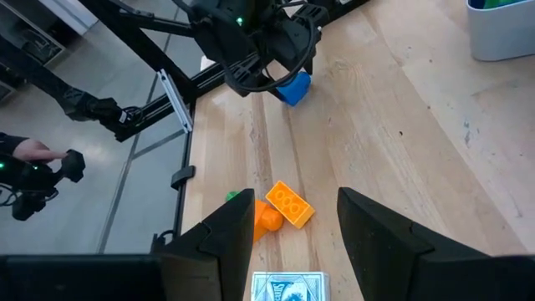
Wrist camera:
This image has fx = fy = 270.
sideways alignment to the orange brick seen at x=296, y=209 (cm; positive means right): 2.5
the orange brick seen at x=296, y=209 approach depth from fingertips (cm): 20.5
